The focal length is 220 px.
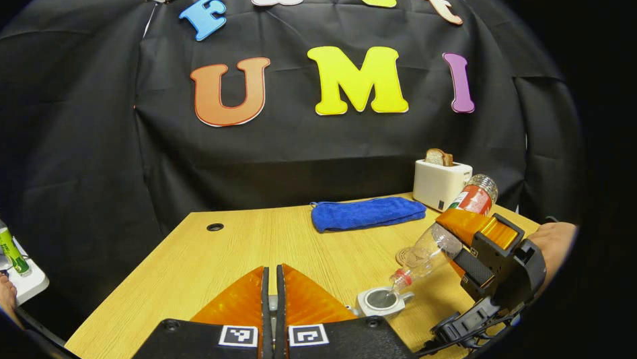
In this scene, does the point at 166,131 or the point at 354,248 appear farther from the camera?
the point at 166,131

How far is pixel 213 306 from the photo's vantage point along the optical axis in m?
0.083

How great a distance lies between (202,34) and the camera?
59.7 centimetres

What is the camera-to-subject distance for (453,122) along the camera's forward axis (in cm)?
74.0

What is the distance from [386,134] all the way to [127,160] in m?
0.942

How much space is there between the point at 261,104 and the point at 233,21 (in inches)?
18.79

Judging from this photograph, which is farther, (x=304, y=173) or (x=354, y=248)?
(x=304, y=173)

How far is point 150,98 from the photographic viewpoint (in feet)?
1.913

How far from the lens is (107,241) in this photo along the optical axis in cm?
42.6

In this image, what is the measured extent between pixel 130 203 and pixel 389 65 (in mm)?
1122

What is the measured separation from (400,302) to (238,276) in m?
0.296

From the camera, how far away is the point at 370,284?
0.342 m

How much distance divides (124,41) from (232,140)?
747 millimetres

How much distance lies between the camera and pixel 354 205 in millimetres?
679

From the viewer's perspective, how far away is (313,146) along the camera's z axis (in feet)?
2.355

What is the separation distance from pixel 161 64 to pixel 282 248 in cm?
89.4

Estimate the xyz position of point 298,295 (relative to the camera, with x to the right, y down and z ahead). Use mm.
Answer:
(-8, 73, 104)

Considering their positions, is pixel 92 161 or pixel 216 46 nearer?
pixel 92 161

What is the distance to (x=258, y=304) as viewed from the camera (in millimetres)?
91

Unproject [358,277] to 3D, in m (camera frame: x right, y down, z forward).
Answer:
(0.085, 0.208, 0.366)

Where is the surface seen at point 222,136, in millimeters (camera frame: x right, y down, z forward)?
(-326, -171, 673)
